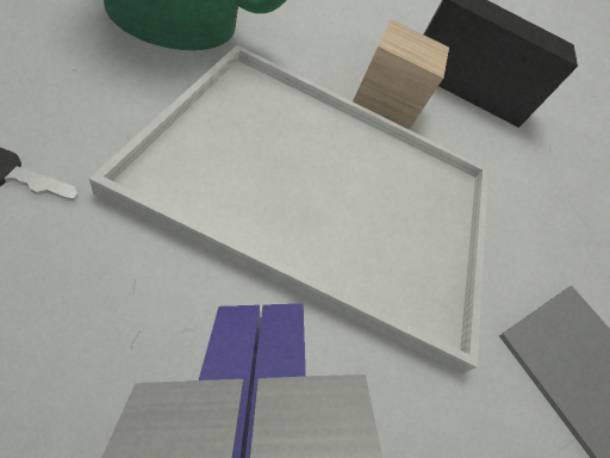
Which has the larger depth value, the block near (402, 74) or the tile near (568, 365)? -> The block
Which has the larger depth value, the key near (31, 178) or the point at (253, 82)? -> The point at (253, 82)
Which has the larger depth value, the point at (458, 200) or the point at (596, 181)? -> The point at (596, 181)
Which has the larger depth value, the point at (408, 41) or the point at (148, 193)? -> The point at (408, 41)
What's the depth to the point at (272, 282)? Round it. -> ~6 inches
